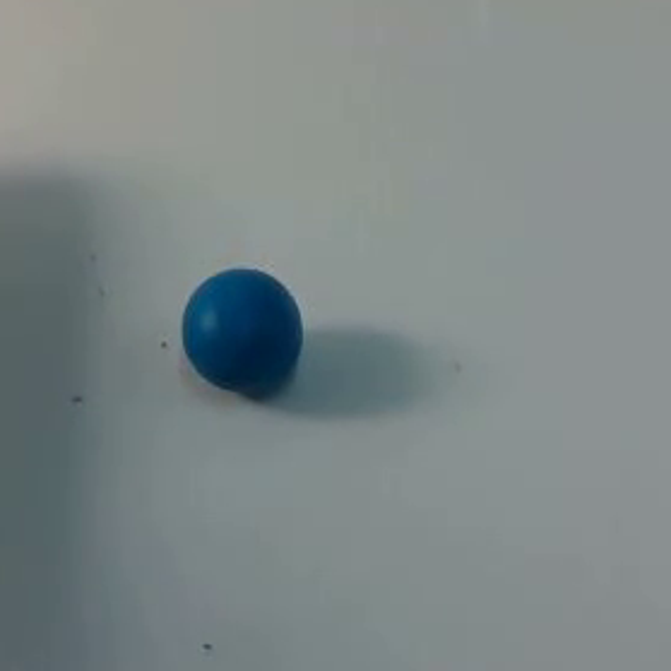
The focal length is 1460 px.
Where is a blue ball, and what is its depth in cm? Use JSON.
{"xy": [241, 311], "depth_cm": 49.0}
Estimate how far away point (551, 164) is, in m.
0.586
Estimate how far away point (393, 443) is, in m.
0.504
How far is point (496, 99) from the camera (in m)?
0.619
